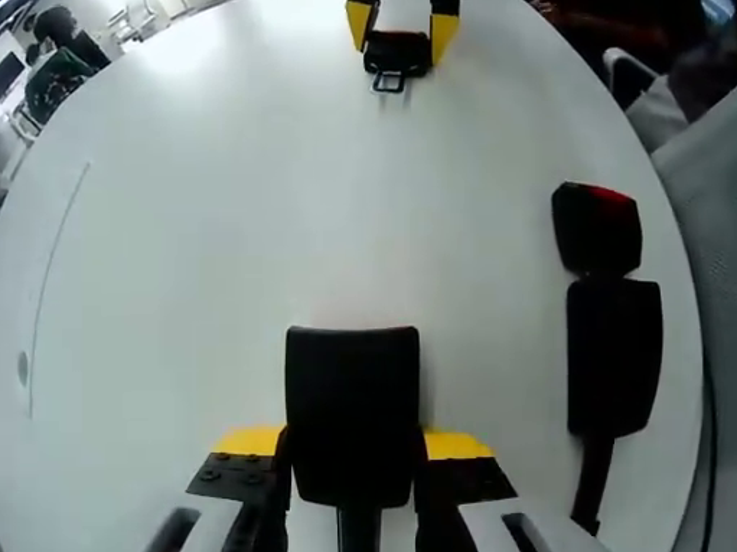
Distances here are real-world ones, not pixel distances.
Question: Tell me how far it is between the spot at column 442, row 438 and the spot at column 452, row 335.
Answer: 2.3 in.

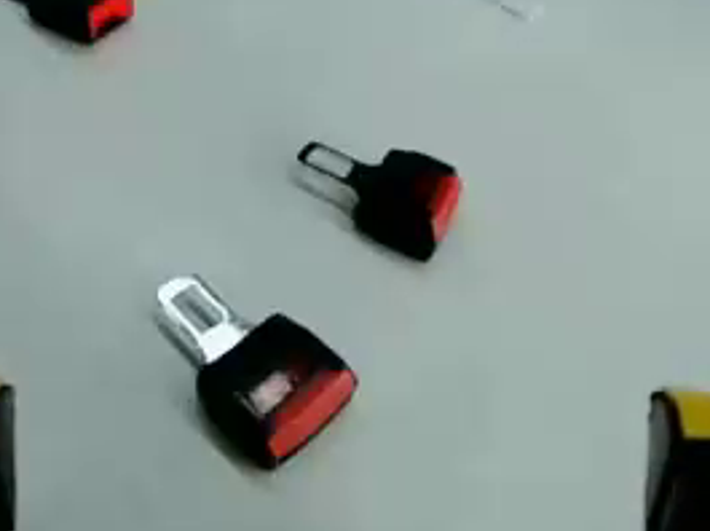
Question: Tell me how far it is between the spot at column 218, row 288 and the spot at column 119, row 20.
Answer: 8.7 in.

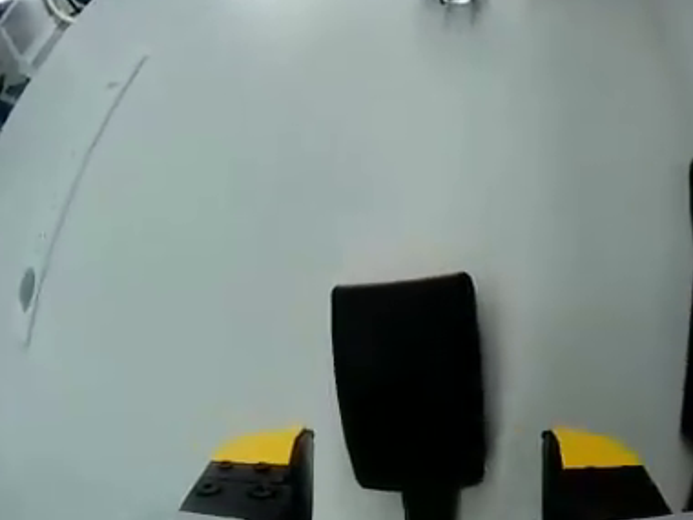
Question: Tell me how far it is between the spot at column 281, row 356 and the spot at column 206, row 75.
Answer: 8.4 in.

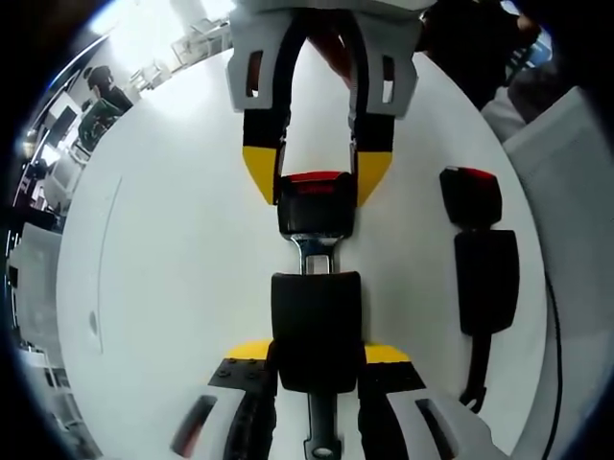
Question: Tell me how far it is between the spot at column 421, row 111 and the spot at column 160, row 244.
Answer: 12.3 in.

